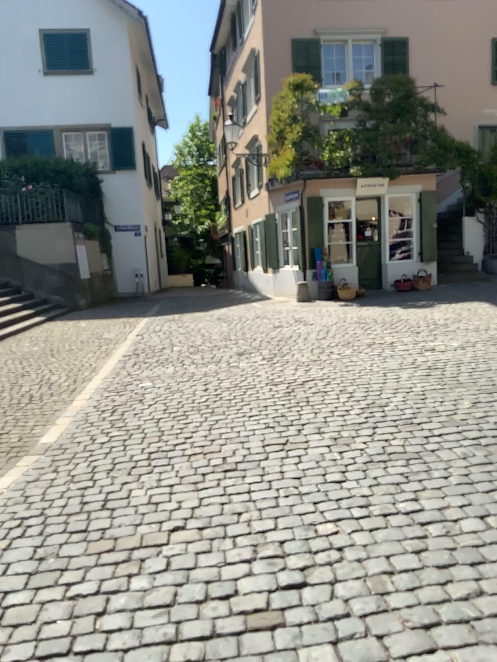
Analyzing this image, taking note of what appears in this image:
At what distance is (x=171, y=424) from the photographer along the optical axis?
4816 mm

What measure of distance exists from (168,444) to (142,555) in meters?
1.58

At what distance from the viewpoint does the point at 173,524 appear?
309 centimetres

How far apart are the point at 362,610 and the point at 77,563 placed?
4.78ft

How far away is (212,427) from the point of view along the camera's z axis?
15.4 feet

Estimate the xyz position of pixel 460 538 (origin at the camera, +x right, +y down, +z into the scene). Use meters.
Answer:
(1.05, 1.04, 2.71)

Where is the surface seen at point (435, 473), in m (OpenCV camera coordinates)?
(1.18, 0.92, 3.46)

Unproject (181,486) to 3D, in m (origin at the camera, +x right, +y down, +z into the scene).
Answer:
(-0.45, 1.04, 3.59)

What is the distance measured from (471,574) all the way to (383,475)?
1104 millimetres

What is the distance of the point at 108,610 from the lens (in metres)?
2.40

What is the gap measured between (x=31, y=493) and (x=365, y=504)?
2232mm

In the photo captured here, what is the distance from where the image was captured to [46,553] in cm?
294

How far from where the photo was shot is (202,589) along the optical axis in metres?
2.49

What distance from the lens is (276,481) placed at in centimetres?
357

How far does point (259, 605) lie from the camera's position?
2338 mm

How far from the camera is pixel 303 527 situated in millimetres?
2949
